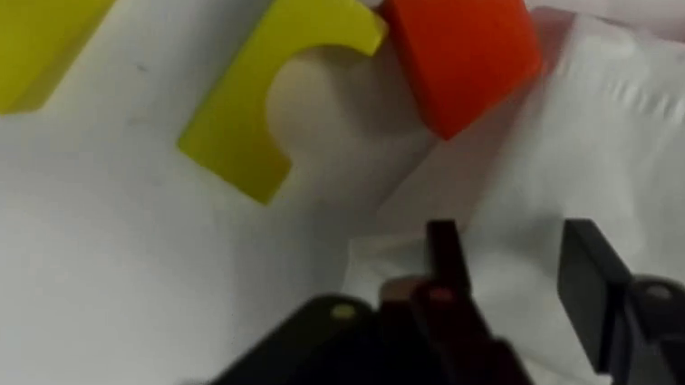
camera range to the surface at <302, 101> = 8.4 inches
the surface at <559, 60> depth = 6.2 inches
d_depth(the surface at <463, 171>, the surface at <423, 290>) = 2.1 inches
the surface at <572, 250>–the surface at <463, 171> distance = 1.6 inches
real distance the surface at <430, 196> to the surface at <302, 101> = 2.0 inches
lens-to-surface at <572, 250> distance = 6.1 inches
